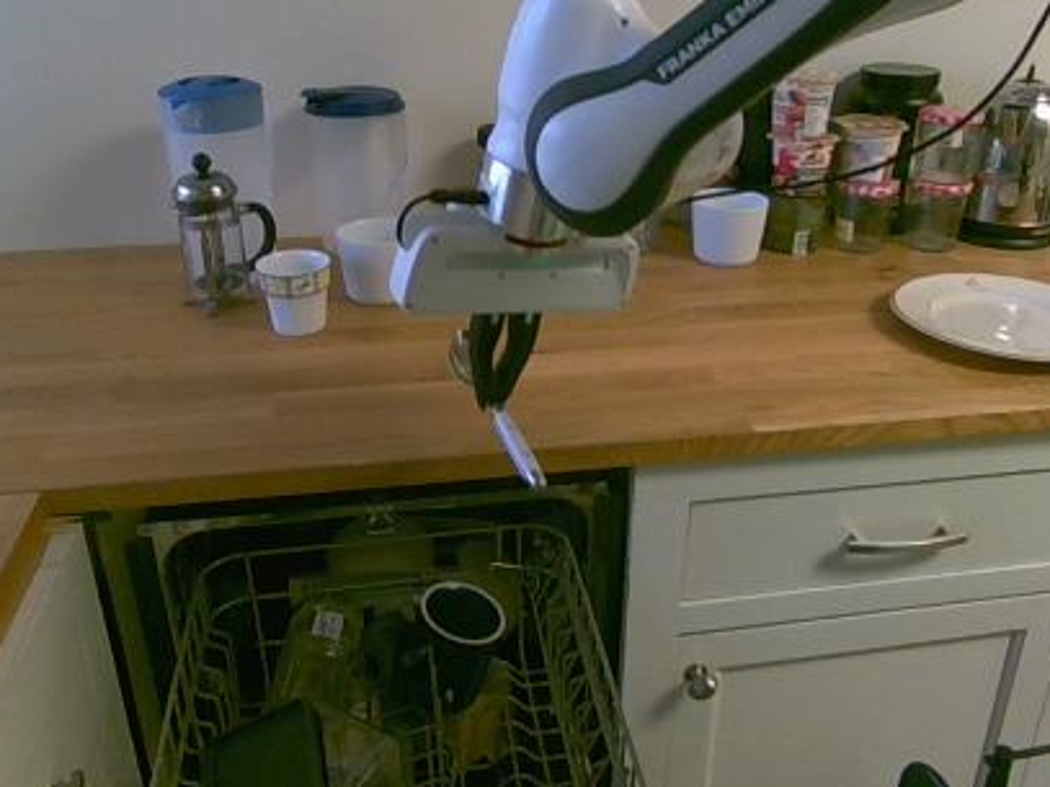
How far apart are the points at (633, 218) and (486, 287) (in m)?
0.20
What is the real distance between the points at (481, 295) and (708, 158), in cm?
21.5
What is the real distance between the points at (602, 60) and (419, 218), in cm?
17.3
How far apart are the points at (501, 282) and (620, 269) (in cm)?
10.3
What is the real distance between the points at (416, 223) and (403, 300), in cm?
5.9
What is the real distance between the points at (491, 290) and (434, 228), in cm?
7.4
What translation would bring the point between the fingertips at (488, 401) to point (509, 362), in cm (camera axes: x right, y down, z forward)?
1.8, -3.3, -2.7
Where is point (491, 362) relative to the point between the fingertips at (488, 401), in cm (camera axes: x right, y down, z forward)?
0.3, -3.3, -3.4
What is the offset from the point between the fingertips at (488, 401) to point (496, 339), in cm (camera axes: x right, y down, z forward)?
0.7, -5.2, -4.5
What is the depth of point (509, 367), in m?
0.86
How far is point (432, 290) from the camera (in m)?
0.78
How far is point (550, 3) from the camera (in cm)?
69.7
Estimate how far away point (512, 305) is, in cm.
81.7
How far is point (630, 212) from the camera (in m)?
0.62
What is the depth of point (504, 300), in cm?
81.1
